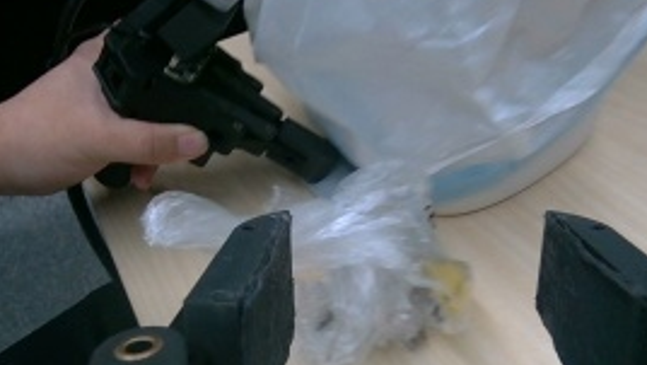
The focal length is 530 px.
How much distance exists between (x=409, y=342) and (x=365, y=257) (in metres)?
0.062

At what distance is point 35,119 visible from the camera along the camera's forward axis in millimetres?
287

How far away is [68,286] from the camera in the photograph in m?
1.147

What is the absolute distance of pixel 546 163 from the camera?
12.33 inches

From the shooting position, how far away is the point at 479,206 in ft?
1.008

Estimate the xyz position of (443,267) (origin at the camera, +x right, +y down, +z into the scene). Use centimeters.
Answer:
(5.6, 3.9, 23.9)

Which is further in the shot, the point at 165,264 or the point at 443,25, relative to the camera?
the point at 165,264

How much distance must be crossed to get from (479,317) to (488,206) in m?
0.080

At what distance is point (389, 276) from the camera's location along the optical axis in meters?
0.228

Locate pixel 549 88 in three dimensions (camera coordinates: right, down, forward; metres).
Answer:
(0.108, -0.045, 0.245)

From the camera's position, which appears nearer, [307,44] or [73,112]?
[307,44]

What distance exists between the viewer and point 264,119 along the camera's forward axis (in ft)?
1.010

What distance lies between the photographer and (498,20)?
0.207 metres

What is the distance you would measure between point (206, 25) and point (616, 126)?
0.280m

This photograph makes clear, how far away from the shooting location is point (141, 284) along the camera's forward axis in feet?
1.012

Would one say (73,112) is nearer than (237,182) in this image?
Yes

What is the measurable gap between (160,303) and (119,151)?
0.280ft

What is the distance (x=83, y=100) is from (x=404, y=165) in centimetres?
17.0

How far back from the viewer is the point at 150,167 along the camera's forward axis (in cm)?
33.1

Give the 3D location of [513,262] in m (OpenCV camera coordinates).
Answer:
(0.106, 0.045, 0.284)

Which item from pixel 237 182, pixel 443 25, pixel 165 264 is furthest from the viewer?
pixel 237 182

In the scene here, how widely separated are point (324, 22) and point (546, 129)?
11.9cm

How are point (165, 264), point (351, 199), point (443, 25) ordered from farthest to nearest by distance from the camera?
point (165, 264), point (351, 199), point (443, 25)
